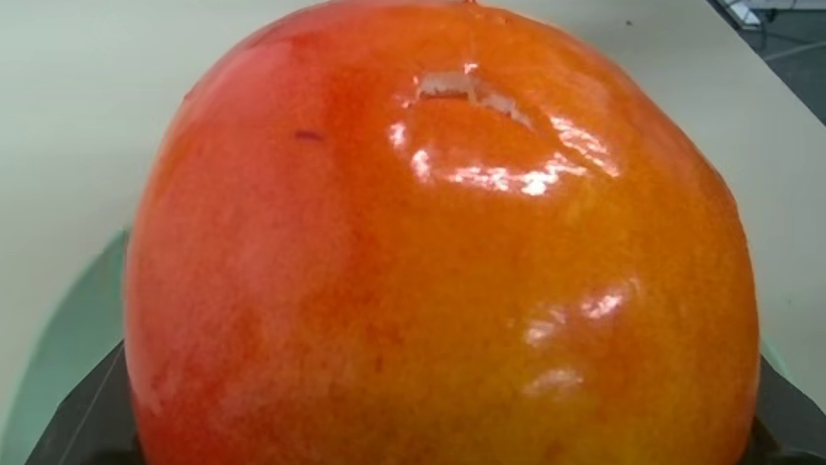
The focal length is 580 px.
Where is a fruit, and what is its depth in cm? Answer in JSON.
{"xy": [433, 287], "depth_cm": 5.1}
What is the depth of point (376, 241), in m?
0.052
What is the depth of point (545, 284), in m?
0.052
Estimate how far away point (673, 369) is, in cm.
5.3
